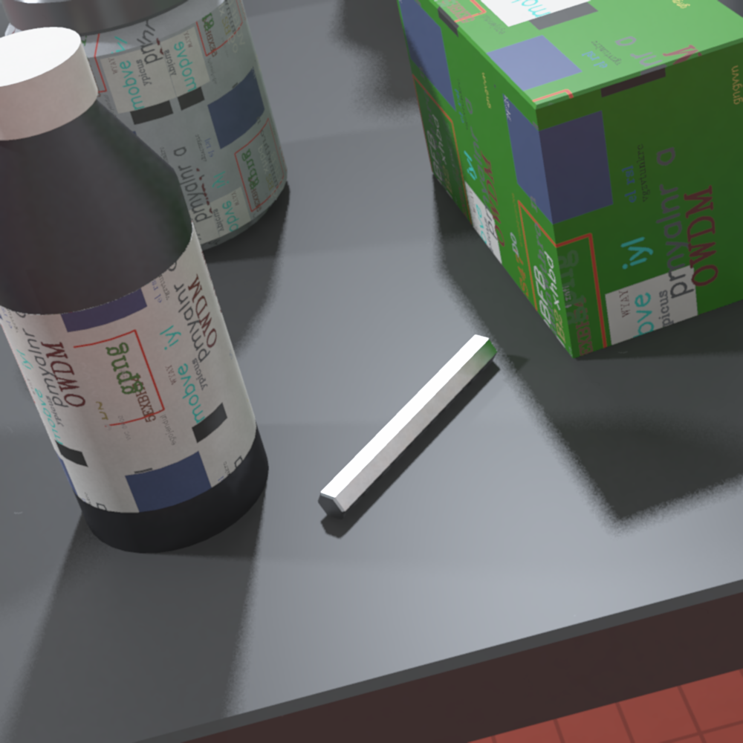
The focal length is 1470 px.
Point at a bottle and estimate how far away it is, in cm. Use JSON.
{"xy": [116, 312], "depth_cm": 34.6}
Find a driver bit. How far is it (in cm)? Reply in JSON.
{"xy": [406, 428], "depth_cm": 39.8}
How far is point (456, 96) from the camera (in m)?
0.450
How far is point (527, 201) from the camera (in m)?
0.410
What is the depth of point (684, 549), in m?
0.352
